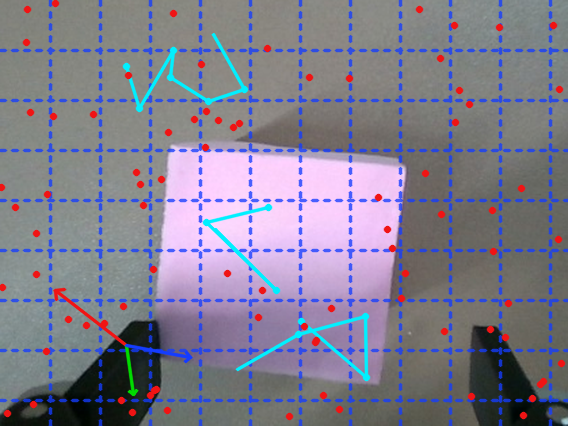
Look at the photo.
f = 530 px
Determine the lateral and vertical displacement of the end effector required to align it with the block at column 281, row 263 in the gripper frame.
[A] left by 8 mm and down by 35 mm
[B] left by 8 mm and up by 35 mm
[B] left by 8 mm and up by 35 mm
